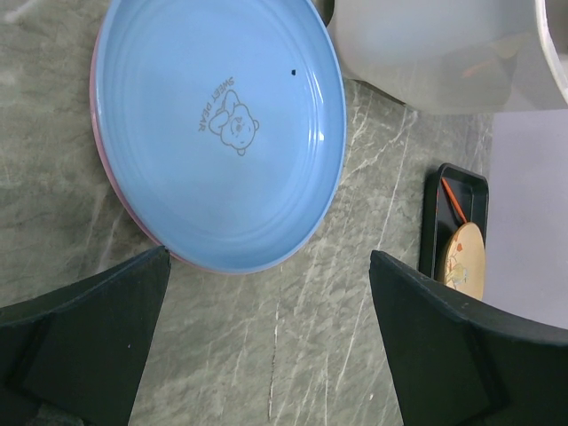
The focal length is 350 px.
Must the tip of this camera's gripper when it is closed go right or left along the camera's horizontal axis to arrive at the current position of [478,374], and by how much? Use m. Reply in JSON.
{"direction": "right", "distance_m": 0.043}

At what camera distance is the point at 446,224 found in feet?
1.82

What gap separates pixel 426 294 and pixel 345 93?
11.48 inches

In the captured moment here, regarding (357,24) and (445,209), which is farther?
(445,209)

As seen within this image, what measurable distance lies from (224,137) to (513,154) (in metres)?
0.73

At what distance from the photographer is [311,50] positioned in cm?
26.9

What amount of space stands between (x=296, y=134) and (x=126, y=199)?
0.15 m

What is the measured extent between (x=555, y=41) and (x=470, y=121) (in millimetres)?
251

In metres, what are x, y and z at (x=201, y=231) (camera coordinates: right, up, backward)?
(-0.051, -0.010, -0.218)

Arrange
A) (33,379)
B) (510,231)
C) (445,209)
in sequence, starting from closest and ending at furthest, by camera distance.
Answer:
(33,379)
(445,209)
(510,231)

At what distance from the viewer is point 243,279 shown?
268 mm

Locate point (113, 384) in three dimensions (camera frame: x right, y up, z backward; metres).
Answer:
(-0.050, -0.050, -0.101)

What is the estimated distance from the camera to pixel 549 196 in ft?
2.25

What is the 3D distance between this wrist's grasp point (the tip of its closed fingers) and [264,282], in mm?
140

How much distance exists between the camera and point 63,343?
0.08 metres

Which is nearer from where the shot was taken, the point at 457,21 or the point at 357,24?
the point at 457,21

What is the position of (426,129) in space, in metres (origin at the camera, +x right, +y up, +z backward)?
(0.203, 0.121, -0.487)

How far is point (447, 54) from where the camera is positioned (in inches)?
9.48

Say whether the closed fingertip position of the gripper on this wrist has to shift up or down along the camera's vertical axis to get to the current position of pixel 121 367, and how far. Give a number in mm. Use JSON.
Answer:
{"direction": "down", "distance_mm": 29}

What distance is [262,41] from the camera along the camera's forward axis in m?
0.24

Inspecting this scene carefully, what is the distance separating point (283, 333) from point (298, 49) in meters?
0.23

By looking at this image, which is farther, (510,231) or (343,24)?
(510,231)

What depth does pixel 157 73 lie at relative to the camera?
192mm

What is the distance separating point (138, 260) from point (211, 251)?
9.5 centimetres

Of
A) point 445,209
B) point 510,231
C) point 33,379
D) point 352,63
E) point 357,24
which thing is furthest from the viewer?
point 510,231

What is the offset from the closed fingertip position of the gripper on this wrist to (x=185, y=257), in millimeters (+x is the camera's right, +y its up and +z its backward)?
(-48, -6, -41)

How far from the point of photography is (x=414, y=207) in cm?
47.1
